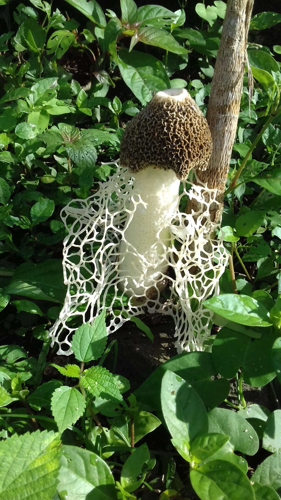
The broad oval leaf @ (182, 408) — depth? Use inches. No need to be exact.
10 in
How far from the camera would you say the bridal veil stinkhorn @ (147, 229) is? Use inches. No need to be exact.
13 in
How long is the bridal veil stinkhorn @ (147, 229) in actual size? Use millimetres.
161 mm
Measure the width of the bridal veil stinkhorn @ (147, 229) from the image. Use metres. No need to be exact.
0.11 m
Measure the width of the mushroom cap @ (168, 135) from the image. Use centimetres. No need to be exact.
5 cm
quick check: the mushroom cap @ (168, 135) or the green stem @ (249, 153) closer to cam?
The mushroom cap
